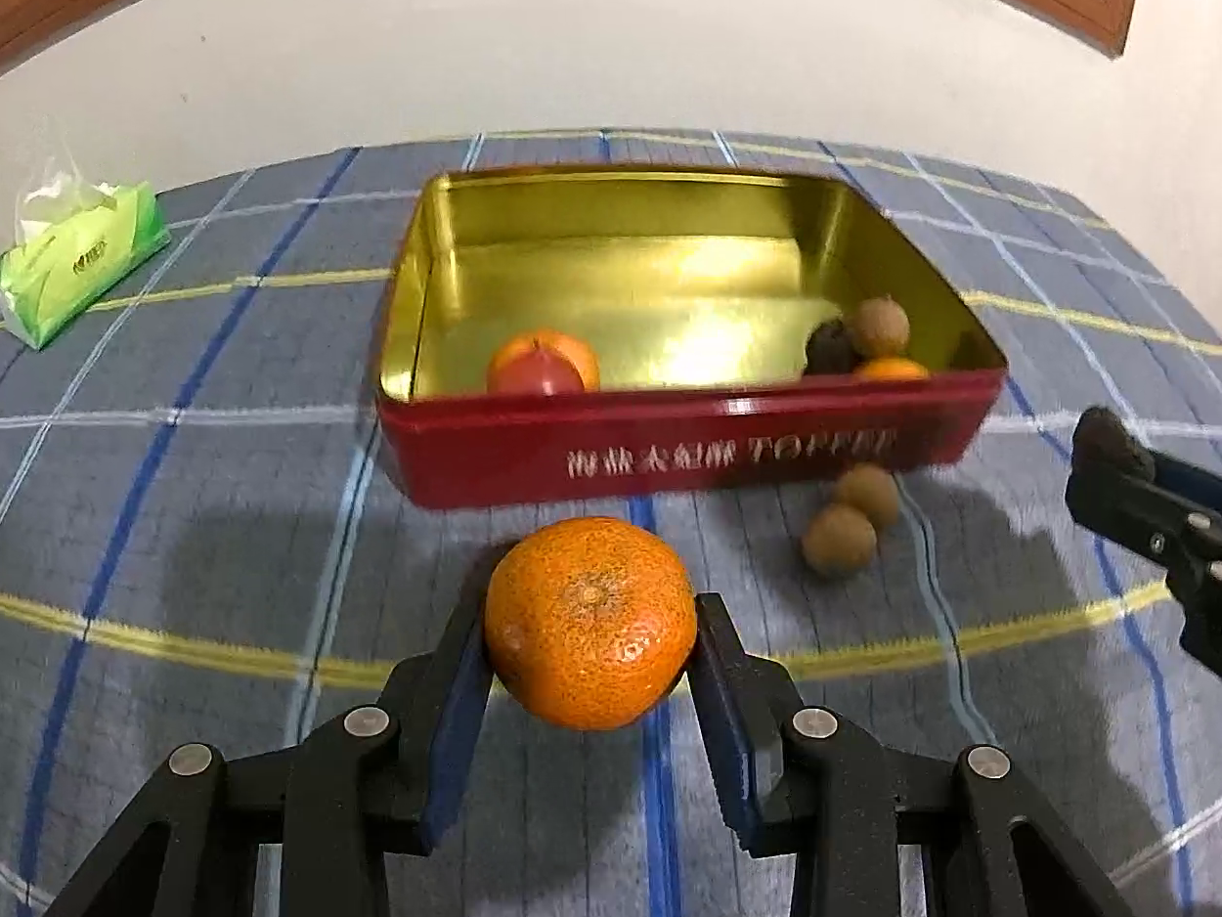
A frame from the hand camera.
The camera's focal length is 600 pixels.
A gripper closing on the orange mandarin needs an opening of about 3.9 cm.
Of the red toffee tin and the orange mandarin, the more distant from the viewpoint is the red toffee tin.
